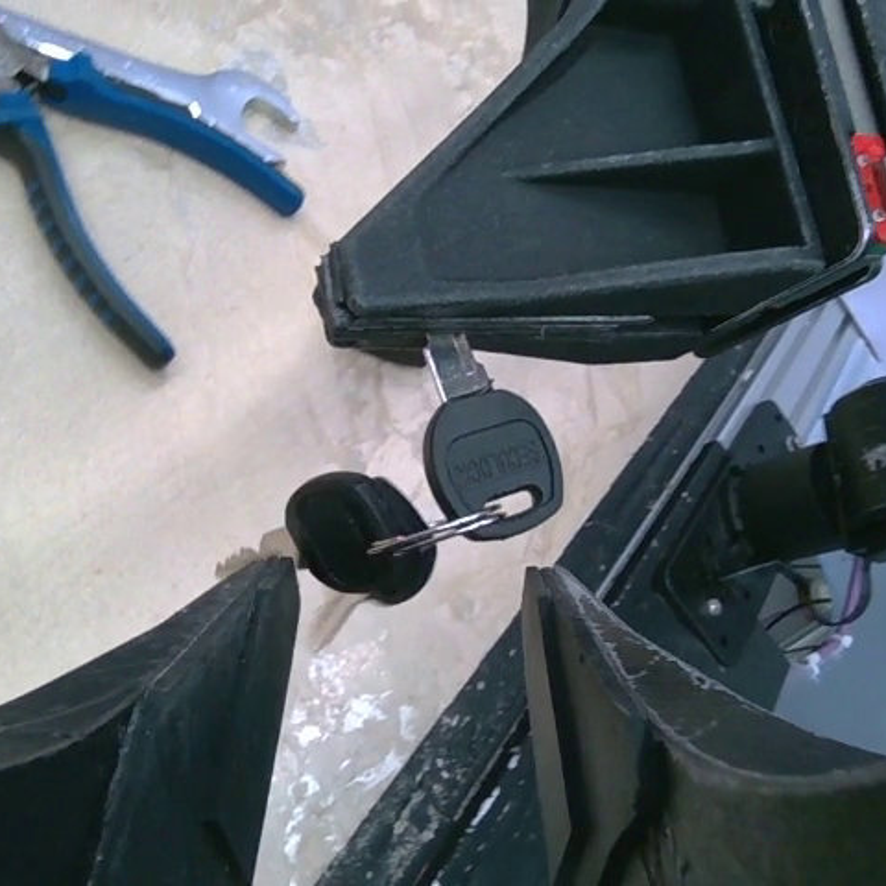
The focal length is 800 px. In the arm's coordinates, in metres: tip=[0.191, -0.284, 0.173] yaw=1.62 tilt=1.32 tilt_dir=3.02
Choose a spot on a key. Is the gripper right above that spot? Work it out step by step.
Key: pixel (488, 451)
Where the gripper would land: (407, 579)
Gap right in the image ≈ -0.004 m
Gap up in the image ≈ 0.013 m
Image right, in the arm's axes = (cos(yaw), sin(yaw)) = (cos(1.62), sin(1.62)) = (-0.049, 0.999)
Image up, in the arm's axes = (-sin(yaw), cos(yaw)) = (-0.999, -0.049)
Move = gap right * image right + gap up * image up = -0.004 * (-0.049, 0.999) + 0.013 * (-0.999, -0.049) = (-0.013, -0.005) m
New position = tip + move = (0.191, -0.284) + (-0.013, -0.005) = (0.178, -0.289) m
Length of the move = sqrt((-0.013)^2 + (-0.005)^2) = 0.014 m
Lined up (within 0.02 m)? 0.014 < 0.02, so yes
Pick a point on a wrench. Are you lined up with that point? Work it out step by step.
Wrench: pixel (216, 93)
Where the gripper would land: (407, 579)
Gap right in the image ≈ -0.019 m
Gap up in the image ≈ 0.254 m
Image right, in the arm's axes = (cos(yaw), sin(yaw)) = (cos(1.62), sin(1.62)) = (-0.049, 0.999)
Image up, in the arm's axes = (-sin(yaw), cos(yaw)) = (-0.999, -0.049)
Move = gap right * image right + gap up * image up = -0.019 * (-0.049, 0.999) + 0.254 * (-0.999, -0.049) = (-0.253, -0.031) m
New position = tip + move = (0.191, -0.284) + (-0.253, -0.031) = (-0.062, -0.315) m
Length of the move = sqrt((-0.253)^2 + (-0.031)^2) = 0.255 m
Lined up (within 0.02 m)? 0.255 >= 0.02, so no
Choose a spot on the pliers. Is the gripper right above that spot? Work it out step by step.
Pliers: pixel (21, 78)
Where the gripper would land: (407, 579)
Gap right in the image ≈ -0.090 m
Gap up in the image ≈ 0.208 m
Image right, in the arm's axes = (cos(yaw), sin(yaw)) = (cos(1.62), sin(1.62)) = (-0.049, 0.999)
Image up, in the arm's axes = (-sin(yaw), cos(yaw)) = (-0.999, -0.049)
Move = gap right * image right + gap up * image up = -0.090 * (-0.049, 0.999) + 0.208 * (-0.999, -0.049) = (-0.203, -0.100) m
New position = tip + move = (0.191, -0.284) + (-0.203, -0.100) = (-0.012, -0.384) m
Length of the move = sqrt((-0.203)^2 + (-0.100)^2) = 0.226 m
Lined up (within 0.02 m)? 0.226 >= 0.02, so no
